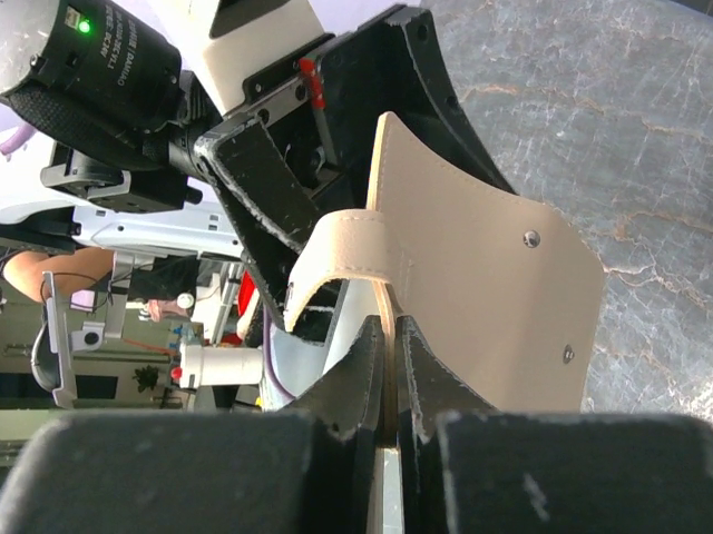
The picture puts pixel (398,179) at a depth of 15.4 centimetres.
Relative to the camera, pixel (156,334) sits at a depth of 550.7 centimetres.
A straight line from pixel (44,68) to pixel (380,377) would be 17.3 centimetres long.
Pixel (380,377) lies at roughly 9.6 centimetres from the camera.
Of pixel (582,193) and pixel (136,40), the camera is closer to pixel (136,40).
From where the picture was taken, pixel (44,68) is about 18.3 centimetres away.
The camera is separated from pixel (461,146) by 20.8 centimetres.
